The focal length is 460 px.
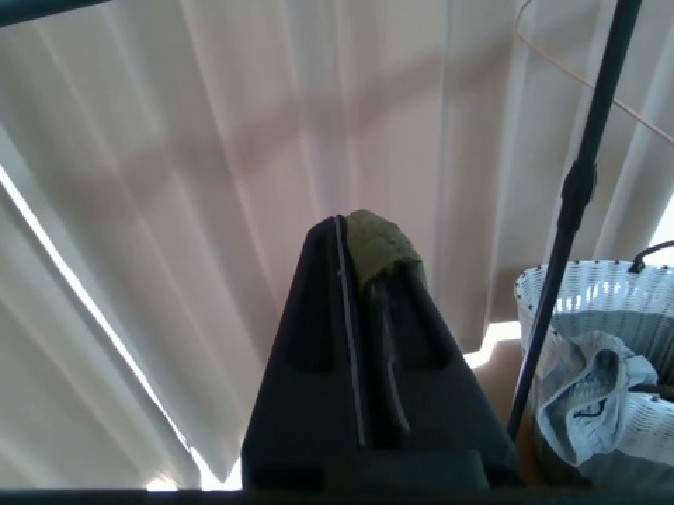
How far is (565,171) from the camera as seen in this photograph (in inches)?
39.38

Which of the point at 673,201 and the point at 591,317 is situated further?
the point at 673,201

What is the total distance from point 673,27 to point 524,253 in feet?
1.70

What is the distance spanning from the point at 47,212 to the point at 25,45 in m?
0.19

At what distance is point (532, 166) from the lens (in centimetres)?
95.1

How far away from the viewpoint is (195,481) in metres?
1.05

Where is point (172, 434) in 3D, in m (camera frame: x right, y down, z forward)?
(-0.342, 0.375, 0.919)

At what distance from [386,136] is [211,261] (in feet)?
1.14

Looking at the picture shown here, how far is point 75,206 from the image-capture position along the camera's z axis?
57.3 centimetres

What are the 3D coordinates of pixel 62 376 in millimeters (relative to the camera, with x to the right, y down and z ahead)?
(-488, 221, 780)

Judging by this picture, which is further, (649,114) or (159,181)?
(649,114)

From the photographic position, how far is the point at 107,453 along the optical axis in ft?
3.06

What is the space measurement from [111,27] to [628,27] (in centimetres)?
50.7

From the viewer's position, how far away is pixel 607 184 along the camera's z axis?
1103mm

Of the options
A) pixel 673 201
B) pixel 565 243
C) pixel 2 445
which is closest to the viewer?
pixel 565 243

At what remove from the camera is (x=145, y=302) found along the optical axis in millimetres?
727

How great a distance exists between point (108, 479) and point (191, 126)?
2.662 feet

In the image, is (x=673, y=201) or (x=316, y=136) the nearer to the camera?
(x=316, y=136)

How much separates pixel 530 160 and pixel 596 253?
495 mm

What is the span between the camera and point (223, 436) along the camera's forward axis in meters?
1.03

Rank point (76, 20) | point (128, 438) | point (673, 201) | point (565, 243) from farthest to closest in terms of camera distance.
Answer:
1. point (673, 201)
2. point (128, 438)
3. point (565, 243)
4. point (76, 20)

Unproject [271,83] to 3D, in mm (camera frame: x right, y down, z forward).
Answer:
(-87, -223, 595)

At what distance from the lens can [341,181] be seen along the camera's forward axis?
2.531ft
